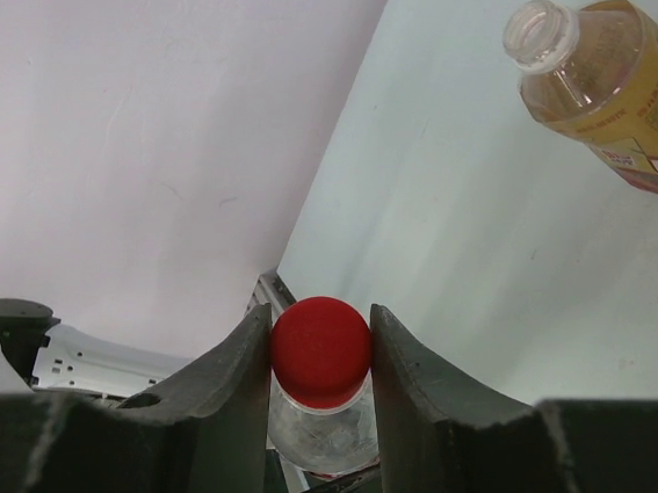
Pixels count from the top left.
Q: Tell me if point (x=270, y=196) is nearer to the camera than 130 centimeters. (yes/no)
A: Yes.
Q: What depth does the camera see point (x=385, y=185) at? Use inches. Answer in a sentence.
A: Point (x=385, y=185) lies at roughly 24.0 inches from the camera.
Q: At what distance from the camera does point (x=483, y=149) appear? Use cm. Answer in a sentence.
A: Along the camera's viewing axis, point (x=483, y=149) is 47.3 centimeters out.
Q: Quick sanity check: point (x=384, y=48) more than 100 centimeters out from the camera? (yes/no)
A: No.
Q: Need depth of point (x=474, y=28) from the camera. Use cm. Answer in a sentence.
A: From where the picture was taken, point (x=474, y=28) is about 53.7 centimeters away.
